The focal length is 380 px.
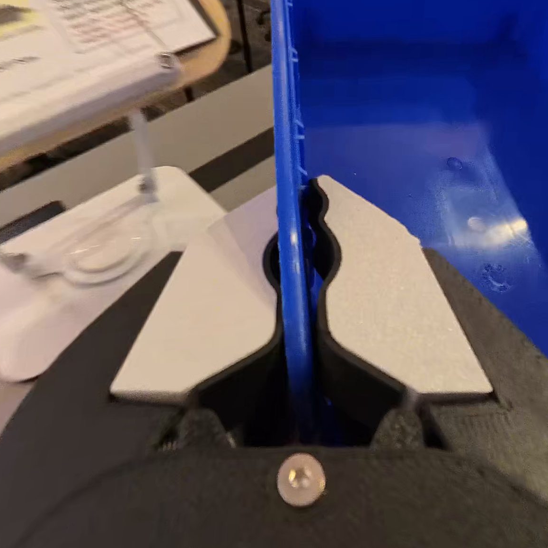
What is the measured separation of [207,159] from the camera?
466 millimetres

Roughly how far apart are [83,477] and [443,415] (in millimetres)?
53

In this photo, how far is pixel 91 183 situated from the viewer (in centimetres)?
46.3

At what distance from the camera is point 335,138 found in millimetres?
228

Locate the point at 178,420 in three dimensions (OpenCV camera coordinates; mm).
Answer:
(-15, 22, 65)

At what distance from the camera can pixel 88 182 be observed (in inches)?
18.30

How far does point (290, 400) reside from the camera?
0.089 meters

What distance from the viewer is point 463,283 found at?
0.082 m

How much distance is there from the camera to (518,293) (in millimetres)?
181

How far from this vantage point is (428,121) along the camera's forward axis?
0.232m

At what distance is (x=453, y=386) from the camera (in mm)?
65

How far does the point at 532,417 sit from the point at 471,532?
0.074 ft

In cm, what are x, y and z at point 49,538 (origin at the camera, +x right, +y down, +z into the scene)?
(-2.5, 2.9, 5.2)

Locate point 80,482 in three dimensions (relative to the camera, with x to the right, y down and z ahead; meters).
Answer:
(-0.026, 0.027, 0.060)
